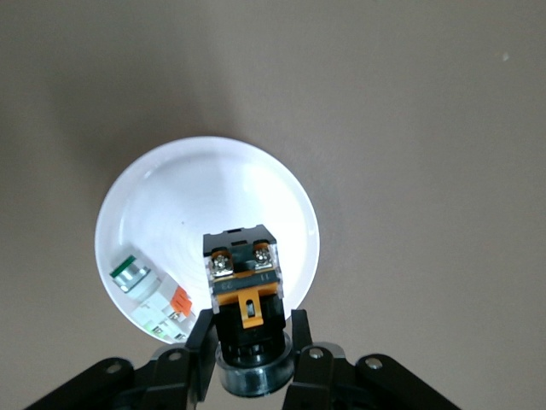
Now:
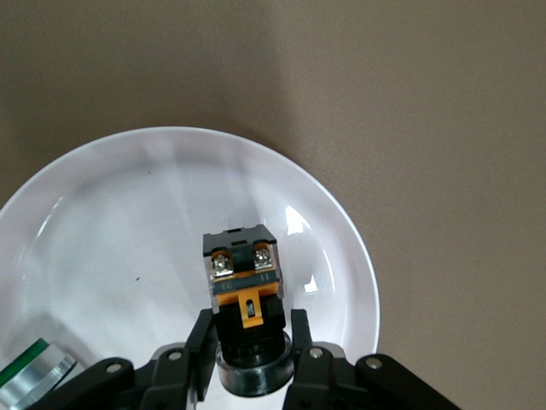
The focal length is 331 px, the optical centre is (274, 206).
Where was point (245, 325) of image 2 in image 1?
moved
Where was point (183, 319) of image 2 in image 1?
hidden
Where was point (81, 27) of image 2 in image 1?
[150, 82]
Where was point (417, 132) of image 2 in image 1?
[339, 136]
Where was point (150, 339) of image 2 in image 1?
[189, 258]
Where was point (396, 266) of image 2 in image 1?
[330, 214]
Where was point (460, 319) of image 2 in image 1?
[370, 246]
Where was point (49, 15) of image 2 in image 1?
[133, 77]
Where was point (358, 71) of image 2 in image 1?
[304, 103]
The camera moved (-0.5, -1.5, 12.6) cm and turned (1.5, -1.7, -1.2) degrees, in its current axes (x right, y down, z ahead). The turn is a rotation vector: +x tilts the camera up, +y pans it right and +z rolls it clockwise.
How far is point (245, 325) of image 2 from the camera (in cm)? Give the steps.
Match in image 1: it moved, so can't triangulate
Depth by eye ~ 13.0 cm
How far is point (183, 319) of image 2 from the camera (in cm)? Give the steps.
Match in image 1: hidden, so can't triangulate
Depth by eye ~ 16.7 cm
